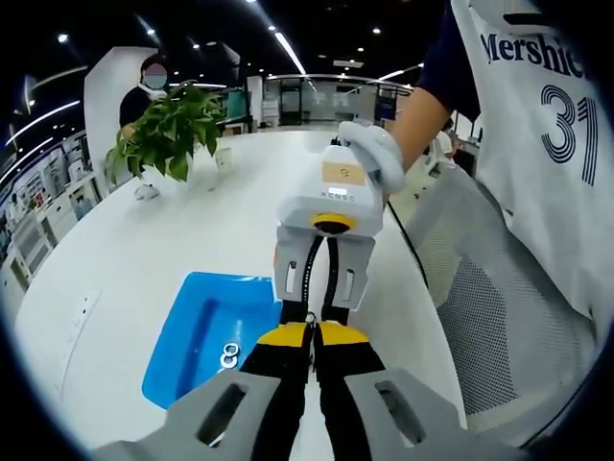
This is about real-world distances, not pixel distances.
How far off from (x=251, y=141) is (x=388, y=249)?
1.174m

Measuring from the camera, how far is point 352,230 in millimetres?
138

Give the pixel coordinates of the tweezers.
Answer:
[309, 322]

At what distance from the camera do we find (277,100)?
5.233 metres

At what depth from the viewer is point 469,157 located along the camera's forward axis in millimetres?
2802

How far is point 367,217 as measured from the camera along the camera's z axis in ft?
0.406

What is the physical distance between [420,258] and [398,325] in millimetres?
174

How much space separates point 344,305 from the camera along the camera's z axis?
0.161 metres

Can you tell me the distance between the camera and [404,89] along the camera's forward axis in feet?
15.417

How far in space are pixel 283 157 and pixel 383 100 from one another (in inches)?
235.54

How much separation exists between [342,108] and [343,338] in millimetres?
6493

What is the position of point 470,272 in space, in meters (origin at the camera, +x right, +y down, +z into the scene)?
(0.247, 0.063, 0.235)

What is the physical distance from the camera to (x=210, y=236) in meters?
0.366

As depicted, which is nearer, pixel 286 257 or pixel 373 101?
pixel 286 257

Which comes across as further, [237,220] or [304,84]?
[304,84]

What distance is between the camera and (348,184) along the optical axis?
0.121 m

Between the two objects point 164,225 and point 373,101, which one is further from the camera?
point 373,101

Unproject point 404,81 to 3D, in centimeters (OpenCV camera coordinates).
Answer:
(300.2, -477.9, 460.1)

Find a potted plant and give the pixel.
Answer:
(168, 134)
